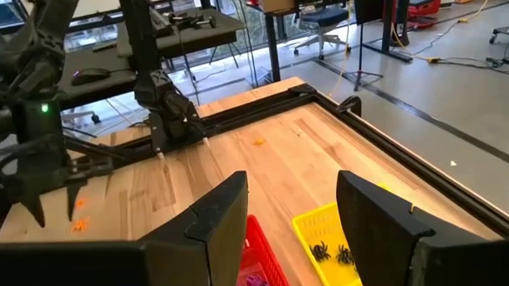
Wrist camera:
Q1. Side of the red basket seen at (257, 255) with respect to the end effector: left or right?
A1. Easy: left.

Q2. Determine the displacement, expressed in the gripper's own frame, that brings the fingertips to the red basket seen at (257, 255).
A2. Move the gripper 28 mm to the left, 248 mm down and 219 mm forward.

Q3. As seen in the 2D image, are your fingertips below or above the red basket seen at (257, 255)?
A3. The fingertips appear above the red basket seen at (257, 255) in the 2D image.

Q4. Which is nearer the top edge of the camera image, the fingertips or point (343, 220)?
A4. The fingertips are nearer the top of the camera image than point (343, 220).

